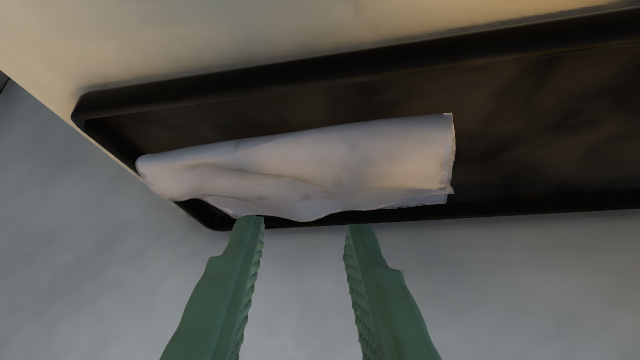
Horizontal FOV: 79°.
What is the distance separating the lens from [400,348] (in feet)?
0.302

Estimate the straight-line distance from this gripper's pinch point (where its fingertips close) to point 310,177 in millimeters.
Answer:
26

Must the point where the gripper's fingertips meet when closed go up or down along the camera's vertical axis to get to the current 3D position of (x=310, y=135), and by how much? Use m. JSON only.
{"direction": "up", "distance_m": 0.043}

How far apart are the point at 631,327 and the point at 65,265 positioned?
341mm

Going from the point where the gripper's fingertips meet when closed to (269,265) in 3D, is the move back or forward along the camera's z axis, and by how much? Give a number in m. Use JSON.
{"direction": "forward", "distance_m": 0.074}

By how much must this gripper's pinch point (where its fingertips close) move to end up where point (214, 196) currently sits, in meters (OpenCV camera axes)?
(-0.051, -0.016, 0.046)

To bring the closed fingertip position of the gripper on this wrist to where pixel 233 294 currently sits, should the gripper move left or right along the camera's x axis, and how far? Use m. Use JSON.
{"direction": "left", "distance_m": 0.017}

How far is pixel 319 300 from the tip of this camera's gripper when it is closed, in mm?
72

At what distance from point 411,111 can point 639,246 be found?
152 mm

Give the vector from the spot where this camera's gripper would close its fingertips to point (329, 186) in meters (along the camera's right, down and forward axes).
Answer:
(0.011, -0.022, 0.005)

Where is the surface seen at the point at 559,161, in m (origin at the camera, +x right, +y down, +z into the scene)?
(0.111, -0.009, 0.179)

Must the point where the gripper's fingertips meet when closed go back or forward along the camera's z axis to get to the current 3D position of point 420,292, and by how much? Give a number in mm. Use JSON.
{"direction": "forward", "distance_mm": 47}

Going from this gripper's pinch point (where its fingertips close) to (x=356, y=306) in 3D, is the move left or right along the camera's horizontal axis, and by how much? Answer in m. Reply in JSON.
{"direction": "right", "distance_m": 0.019}

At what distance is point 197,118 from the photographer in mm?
161

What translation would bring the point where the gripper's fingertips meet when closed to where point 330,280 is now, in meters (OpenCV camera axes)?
(0.013, 0.034, 0.061)

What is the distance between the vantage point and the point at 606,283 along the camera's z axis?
0.642 feet

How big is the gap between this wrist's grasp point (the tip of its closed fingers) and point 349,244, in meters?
0.022

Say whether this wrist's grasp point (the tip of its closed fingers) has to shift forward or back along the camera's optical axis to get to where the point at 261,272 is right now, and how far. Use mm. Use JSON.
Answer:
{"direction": "forward", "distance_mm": 72}

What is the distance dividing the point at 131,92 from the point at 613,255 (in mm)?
242

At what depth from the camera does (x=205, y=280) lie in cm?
11.1
